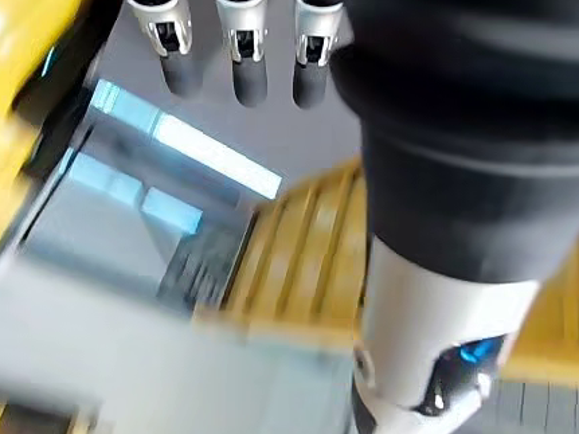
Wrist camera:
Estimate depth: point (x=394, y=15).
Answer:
62 mm.
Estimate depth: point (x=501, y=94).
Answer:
62 mm.
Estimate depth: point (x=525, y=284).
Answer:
97 mm.
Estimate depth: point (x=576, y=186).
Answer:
70 mm.
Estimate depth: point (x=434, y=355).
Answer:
131 mm.
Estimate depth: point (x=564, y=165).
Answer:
64 mm.
